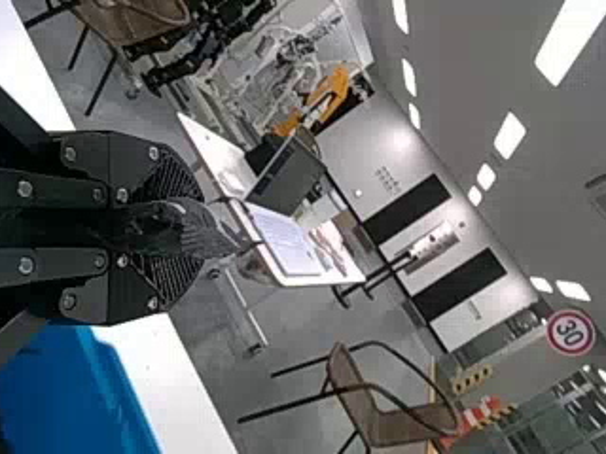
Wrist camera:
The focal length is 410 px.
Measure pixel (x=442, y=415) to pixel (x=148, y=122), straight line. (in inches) 100.3in
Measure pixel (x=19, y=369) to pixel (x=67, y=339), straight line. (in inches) 1.4in
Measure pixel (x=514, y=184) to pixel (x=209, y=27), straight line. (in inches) 187.2in
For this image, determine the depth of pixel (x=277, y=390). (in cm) 219.2cm
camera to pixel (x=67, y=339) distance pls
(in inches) 10.9in
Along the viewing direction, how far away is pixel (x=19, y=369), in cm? 27.7cm
